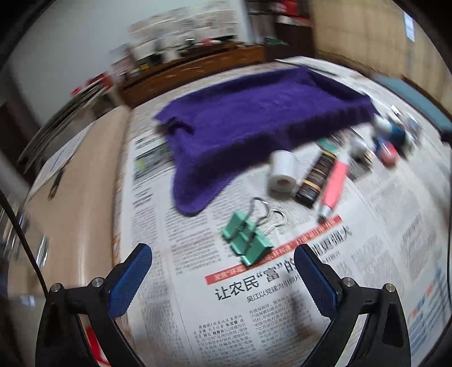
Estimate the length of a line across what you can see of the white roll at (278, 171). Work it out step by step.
Physical size ≈ 2.3 cm
Edge pixels: (269, 171), (294, 172)
Size in the image = √((294 - 269)² + (172 - 171)²) = 25 px
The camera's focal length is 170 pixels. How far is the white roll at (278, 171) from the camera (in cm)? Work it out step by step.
Distance = focal length · physical size / size in the image = 170 · 2.3 / 25 = 15.6 cm
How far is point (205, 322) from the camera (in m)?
0.116
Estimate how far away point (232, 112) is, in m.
0.279
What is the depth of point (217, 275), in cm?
13.9
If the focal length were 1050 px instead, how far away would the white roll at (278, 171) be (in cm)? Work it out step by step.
Distance = focal length · physical size / size in the image = 1050 · 2.3 / 25 = 96.6 cm
